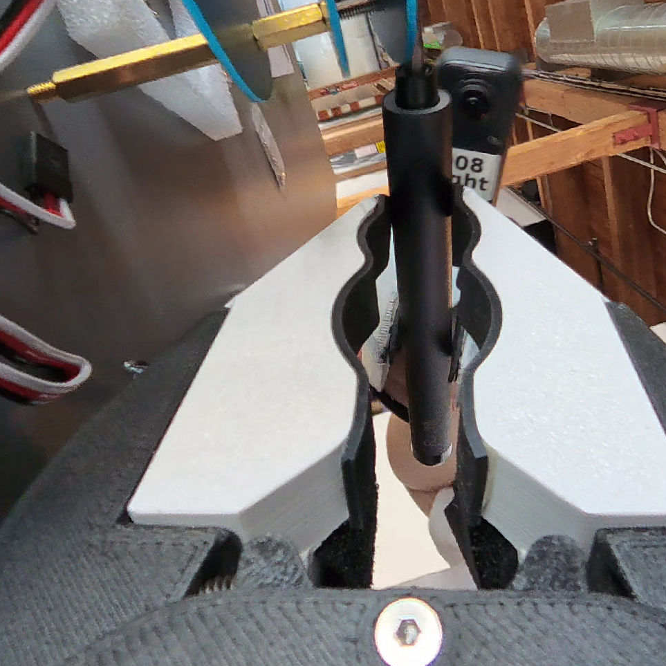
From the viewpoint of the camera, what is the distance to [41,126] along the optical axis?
4.91 inches

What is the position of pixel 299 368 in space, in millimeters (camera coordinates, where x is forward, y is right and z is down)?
(87, -4, 4)

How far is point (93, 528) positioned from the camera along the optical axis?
2.86 inches

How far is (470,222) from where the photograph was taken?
0.369ft

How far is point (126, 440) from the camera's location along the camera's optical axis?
81 millimetres

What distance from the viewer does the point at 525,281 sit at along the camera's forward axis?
0.096 metres

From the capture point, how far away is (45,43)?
135 millimetres

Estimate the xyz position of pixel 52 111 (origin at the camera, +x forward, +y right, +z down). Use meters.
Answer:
(0.130, -0.061, -0.051)

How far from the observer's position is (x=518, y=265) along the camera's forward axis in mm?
99

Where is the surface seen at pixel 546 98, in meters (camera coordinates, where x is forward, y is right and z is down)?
(4.179, 1.786, -1.967)

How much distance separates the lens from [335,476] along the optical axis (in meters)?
0.075

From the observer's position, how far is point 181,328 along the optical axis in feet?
0.561
